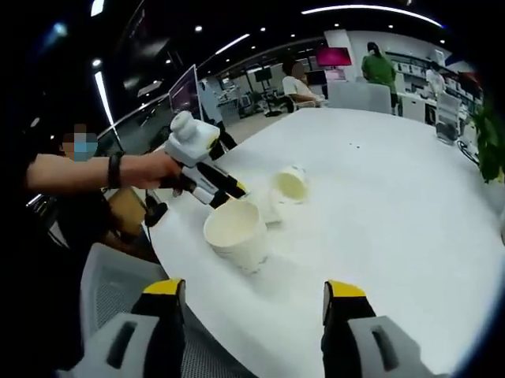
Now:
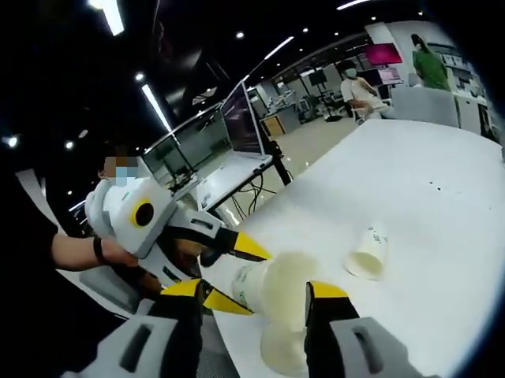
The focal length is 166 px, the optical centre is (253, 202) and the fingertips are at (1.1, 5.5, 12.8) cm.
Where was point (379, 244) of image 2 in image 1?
[298, 171]
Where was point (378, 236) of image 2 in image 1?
[296, 167]
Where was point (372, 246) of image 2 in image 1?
[291, 171]
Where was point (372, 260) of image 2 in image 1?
[293, 180]
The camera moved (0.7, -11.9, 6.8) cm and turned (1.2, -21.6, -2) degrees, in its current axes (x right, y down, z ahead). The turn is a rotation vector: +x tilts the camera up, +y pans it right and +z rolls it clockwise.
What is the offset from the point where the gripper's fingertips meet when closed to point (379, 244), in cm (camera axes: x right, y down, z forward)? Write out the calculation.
Same point in image 1: (298, 171)
Lens distortion: too large to triangulate
Depth by eye ≈ 20.2 cm
Right of the camera ≈ 20.2 cm
Down from the camera ≈ 6.8 cm
Offset = (right, down, depth) − fingertips = (20.2, 6.8, 20.2) − (1.1, 5.5, 12.8) = (19.1, 1.3, 7.4) cm
Between the fingers? no
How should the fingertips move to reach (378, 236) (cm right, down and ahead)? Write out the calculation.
Same point in image 1: (296, 167)
Lens distortion: too large to triangulate
Depth by eye ≈ 21.3 cm
Right of the camera ≈ 20.7 cm
Down from the camera ≈ 5.7 cm
Offset = (right, down, depth) − fingertips = (20.7, 5.7, 21.3) − (1.1, 5.5, 12.8) = (19.6, 0.2, 8.5) cm
Between the fingers? no
